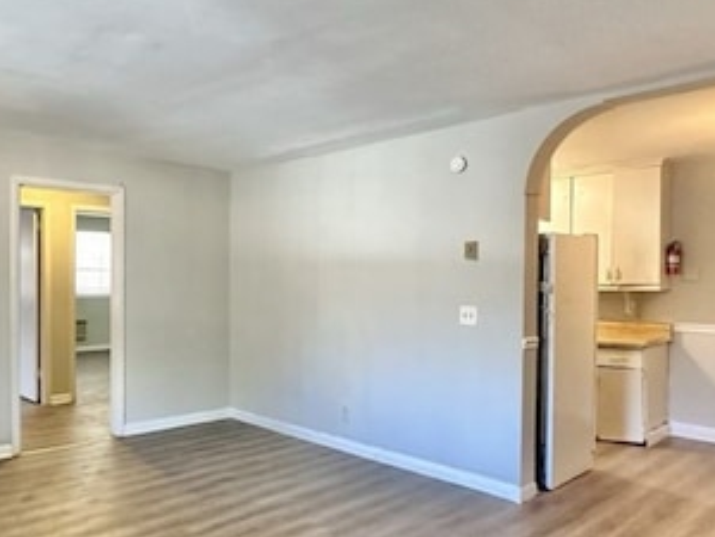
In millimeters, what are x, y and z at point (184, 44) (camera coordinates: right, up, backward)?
(-797, 1020, -2734)

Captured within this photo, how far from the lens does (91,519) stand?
343cm

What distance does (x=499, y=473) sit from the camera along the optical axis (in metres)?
4.06

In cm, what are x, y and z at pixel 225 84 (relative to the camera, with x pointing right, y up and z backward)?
(-74, 101, -333)

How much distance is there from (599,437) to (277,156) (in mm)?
3764

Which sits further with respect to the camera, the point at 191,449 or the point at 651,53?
the point at 191,449

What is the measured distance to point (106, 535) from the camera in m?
3.22

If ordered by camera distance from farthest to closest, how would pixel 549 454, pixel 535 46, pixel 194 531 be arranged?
pixel 549 454 → pixel 194 531 → pixel 535 46

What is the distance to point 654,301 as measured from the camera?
19.8 feet

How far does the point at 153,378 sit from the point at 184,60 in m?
3.40

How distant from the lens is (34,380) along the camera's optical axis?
653 cm

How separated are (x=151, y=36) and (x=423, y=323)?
2.71 metres

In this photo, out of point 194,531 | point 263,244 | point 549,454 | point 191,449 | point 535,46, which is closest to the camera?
point 535,46

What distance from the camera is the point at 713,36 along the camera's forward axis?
106 inches

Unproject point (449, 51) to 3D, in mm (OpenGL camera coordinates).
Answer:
(411, 1004, -2864)

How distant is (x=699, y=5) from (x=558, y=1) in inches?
20.7

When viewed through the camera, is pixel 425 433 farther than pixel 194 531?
Yes

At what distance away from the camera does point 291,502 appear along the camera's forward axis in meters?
3.80

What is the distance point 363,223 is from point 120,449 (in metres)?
2.68

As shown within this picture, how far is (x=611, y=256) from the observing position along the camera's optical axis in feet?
19.3

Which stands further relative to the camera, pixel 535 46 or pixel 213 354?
pixel 213 354

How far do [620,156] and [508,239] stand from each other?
2273mm

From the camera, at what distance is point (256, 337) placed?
5.85 meters
